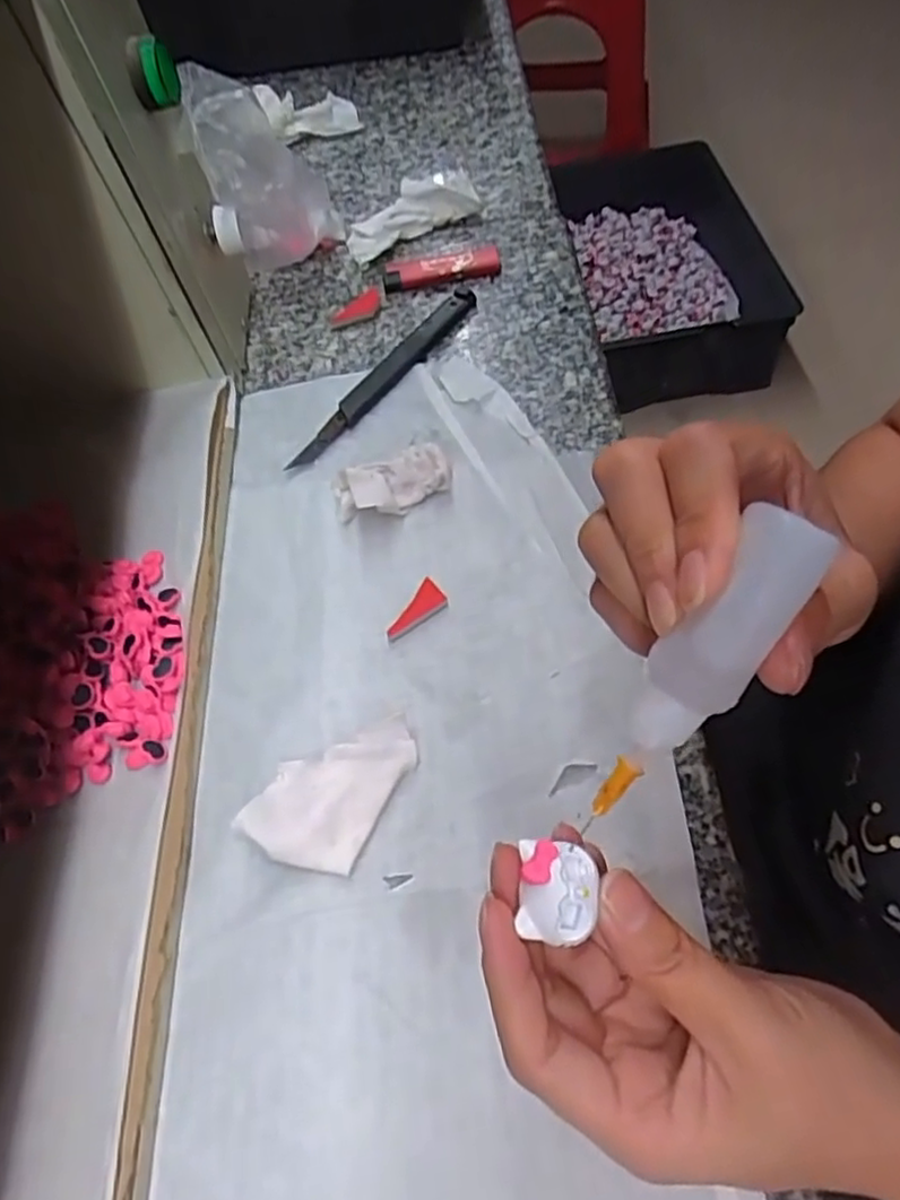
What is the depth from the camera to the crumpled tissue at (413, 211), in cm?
50.8
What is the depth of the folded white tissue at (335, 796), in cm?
31.2
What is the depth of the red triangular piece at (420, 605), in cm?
35.5
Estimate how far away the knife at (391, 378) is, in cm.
43.6
